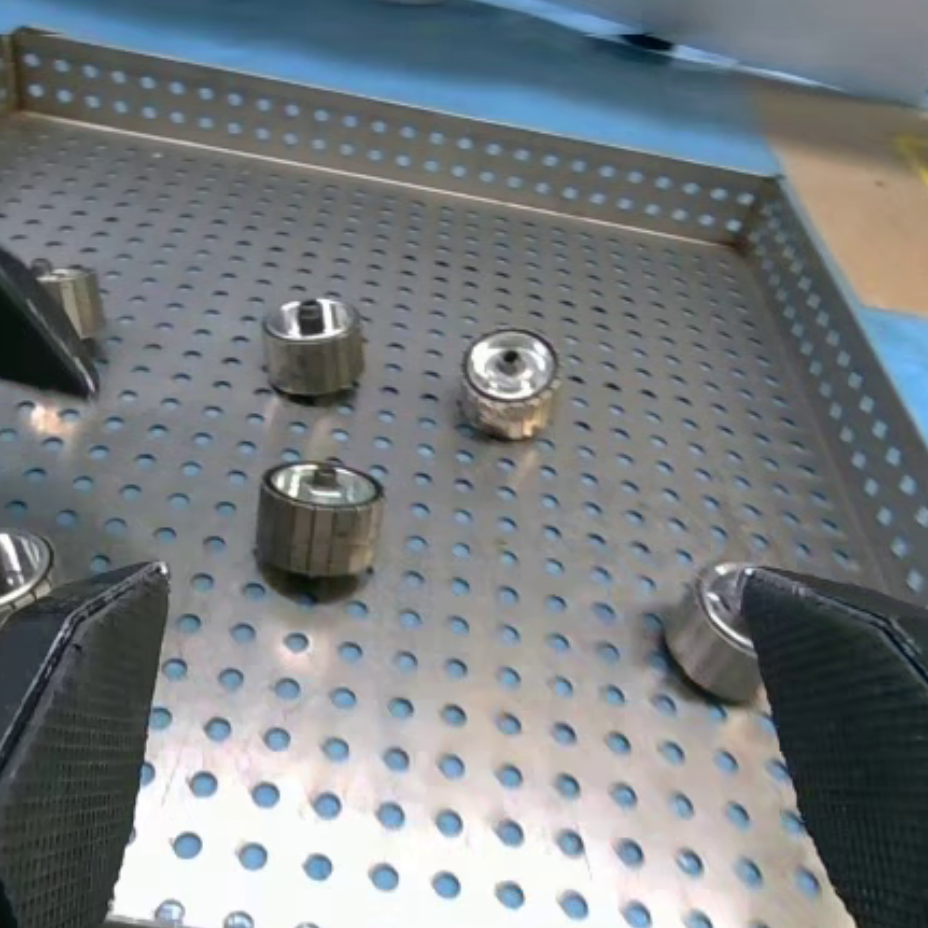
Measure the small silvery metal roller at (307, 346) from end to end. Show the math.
True size: about 3.4 cm
Opposite edges: (265, 346), (362, 346)
Apparent size = 362 - 265 = 97 px
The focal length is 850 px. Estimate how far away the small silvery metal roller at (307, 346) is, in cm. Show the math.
Depth = focal length * true size / apparent size = 850 * 3.4 / 97 = 29.8 cm
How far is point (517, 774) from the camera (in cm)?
21.1
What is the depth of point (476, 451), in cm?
29.4
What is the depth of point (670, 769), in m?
0.217
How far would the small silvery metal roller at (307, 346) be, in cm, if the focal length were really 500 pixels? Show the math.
Depth = focal length * true size / apparent size = 500 * 3.4 / 97 = 17.5 cm
